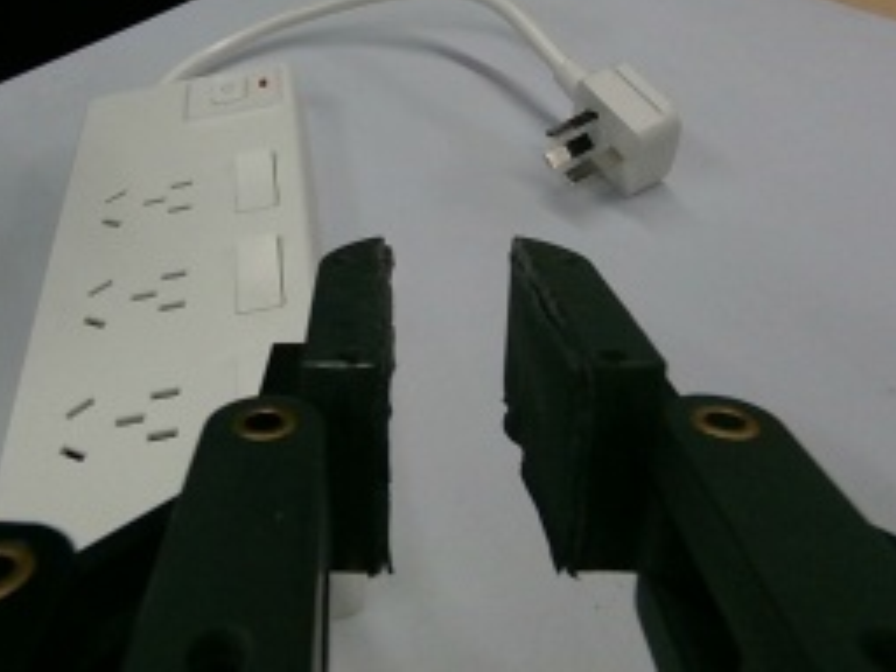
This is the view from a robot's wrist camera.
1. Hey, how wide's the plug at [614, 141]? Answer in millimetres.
34
